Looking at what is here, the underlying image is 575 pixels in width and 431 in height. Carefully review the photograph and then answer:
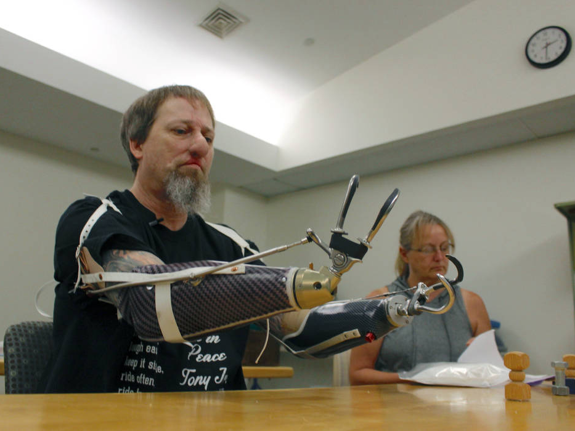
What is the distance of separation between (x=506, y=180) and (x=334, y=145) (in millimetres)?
1202

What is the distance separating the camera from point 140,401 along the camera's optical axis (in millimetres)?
621

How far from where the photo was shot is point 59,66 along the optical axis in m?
2.82

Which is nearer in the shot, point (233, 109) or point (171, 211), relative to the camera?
point (171, 211)

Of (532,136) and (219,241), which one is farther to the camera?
(532,136)

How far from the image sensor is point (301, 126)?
155 inches

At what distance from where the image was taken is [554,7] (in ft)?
8.79

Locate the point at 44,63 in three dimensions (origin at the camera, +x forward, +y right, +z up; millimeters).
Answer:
(2764, -1369, 860)

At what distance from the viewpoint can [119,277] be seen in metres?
0.75

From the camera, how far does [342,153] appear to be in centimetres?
357

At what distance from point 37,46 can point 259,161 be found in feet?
5.67

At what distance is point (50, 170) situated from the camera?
3.72 metres

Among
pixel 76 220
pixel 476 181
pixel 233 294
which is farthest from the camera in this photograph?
pixel 476 181

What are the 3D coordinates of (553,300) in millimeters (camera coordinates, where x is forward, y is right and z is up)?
(2961, 1591, -510)

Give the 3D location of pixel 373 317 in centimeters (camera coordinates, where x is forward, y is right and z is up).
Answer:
(85, 15, -18)

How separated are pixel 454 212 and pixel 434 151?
1.49ft

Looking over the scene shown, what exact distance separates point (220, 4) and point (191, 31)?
1.00 feet

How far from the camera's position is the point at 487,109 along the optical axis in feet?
9.37

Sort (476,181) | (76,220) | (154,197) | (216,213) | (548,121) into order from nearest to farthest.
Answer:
1. (76,220)
2. (154,197)
3. (548,121)
4. (476,181)
5. (216,213)

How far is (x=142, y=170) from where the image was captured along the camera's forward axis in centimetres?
117

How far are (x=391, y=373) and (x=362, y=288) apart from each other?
2.28 metres

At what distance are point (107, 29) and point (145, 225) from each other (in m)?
2.34

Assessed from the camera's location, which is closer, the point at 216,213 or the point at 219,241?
the point at 219,241
